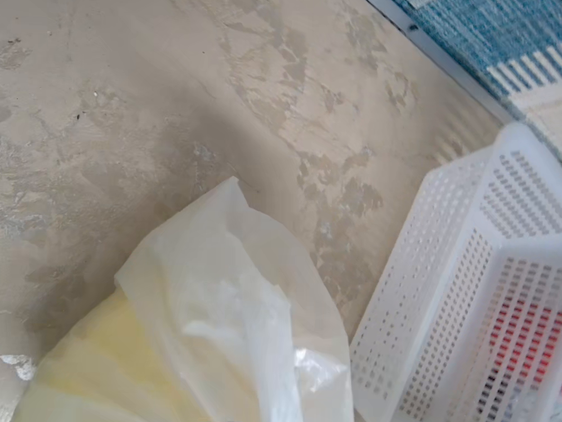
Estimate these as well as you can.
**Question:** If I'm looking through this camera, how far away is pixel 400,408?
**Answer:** It's 50.3 cm away.

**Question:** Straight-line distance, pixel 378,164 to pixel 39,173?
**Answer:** ~36.6 cm

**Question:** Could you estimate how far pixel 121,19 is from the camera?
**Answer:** Around 31.2 cm.

